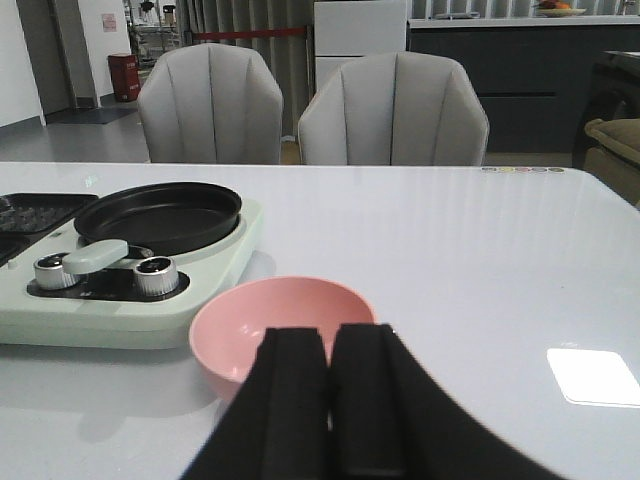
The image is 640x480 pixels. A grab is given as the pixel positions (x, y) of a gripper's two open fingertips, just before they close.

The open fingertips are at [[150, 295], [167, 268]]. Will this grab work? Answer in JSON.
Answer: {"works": true}

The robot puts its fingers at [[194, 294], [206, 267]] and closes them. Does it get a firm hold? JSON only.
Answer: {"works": false, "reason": "misses"}

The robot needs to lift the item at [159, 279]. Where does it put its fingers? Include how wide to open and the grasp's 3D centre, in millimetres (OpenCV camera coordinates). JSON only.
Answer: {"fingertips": [[120, 288], [191, 275]], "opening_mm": 54, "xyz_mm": [-130, 43, 399]}

